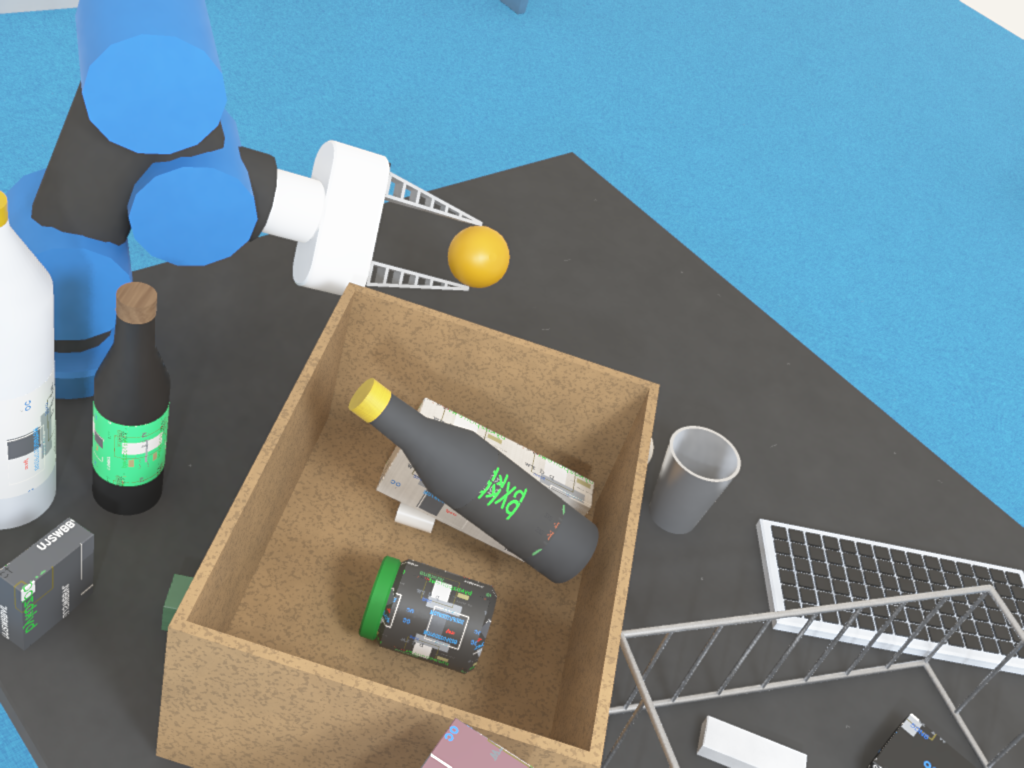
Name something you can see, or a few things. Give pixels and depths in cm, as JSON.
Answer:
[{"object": "cup", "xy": [687, 489], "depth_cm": 112.7}, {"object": "cylinder", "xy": [414, 518], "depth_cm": 108.3}]

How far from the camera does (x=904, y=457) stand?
136.1cm

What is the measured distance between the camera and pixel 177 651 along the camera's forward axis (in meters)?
0.785

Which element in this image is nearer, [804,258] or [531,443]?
[531,443]

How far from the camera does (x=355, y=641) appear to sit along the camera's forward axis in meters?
0.993

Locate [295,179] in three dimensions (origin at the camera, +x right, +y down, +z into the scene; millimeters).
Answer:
(-203, -191, 1093)

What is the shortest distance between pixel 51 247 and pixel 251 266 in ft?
1.093

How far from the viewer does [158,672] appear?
93.0 centimetres

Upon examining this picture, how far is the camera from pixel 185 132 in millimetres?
951

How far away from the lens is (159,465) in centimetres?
101.2

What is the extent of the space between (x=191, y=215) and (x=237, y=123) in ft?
6.693

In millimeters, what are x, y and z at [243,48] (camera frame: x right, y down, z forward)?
(-740, -925, 3219)

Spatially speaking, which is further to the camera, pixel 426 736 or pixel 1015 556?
pixel 1015 556

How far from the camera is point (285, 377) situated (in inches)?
47.27

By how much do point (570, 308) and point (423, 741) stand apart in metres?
0.706

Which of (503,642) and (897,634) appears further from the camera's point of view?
(897,634)

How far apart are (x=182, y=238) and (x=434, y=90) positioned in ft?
7.838

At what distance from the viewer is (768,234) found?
10.543ft
